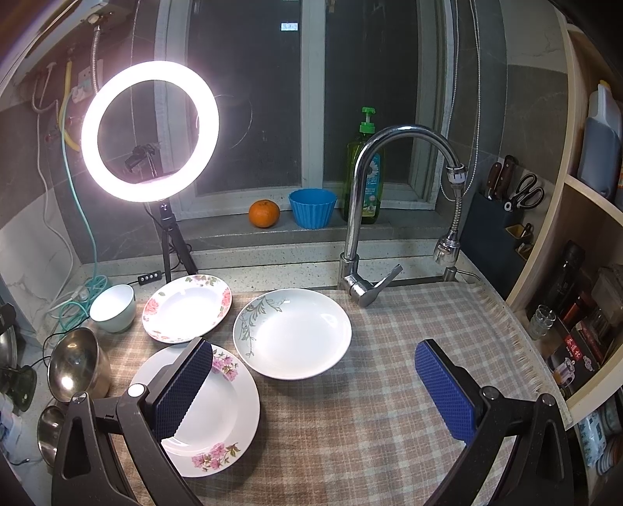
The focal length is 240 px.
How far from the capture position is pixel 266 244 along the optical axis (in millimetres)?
564

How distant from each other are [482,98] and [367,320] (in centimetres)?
61.0

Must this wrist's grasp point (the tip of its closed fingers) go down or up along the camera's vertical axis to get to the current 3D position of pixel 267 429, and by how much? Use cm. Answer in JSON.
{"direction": "down", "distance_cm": 16.6}

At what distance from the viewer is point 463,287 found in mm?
481

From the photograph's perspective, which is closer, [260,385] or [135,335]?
[260,385]

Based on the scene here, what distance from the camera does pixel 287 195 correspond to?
0.625 m

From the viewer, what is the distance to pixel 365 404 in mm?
287

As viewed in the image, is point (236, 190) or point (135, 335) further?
point (236, 190)

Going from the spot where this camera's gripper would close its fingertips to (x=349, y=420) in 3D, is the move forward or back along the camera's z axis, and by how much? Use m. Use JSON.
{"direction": "forward", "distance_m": 0.139}

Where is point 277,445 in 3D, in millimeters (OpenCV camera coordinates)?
(-45, 217, 238)

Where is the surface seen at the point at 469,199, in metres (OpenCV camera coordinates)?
(0.433, -0.197, 0.545)

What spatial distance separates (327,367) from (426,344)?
22.6 centimetres

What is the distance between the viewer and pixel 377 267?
58.4 centimetres

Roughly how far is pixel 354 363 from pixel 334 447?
132 mm

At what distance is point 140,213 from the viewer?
0.463m

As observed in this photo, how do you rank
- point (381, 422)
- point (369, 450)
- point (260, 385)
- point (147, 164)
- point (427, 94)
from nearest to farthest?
point (369, 450) → point (381, 422) → point (260, 385) → point (147, 164) → point (427, 94)

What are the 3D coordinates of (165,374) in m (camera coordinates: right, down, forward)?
(-0.058, 0.041, 0.076)

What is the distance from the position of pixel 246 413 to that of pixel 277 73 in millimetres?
678

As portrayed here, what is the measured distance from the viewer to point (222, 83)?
1.394 ft

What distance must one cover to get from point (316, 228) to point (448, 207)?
0.399 m

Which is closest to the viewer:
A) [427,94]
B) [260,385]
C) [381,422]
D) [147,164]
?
[381,422]

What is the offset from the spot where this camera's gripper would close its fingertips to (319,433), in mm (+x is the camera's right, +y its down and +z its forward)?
(7, 170, 126)

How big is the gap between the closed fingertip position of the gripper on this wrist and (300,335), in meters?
0.260

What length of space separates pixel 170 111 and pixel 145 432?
2.164 ft

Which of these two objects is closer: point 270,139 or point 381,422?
point 381,422

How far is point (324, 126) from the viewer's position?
0.529 metres

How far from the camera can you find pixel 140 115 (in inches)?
13.89
